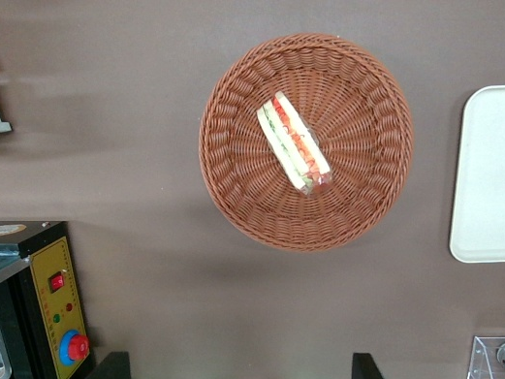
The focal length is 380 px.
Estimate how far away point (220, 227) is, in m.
0.616
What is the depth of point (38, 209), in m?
0.623
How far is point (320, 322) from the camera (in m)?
0.664
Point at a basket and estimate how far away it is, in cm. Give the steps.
Pixel: (371, 145)
Opposite edges: (306, 34), (306, 250)
Size in the image = 250 − 34 = 216 px
Real size ≈ 28.8 cm
Depth = focal length × real size ÷ size in the image = 380 × 28.8 ÷ 216 = 50.7 cm
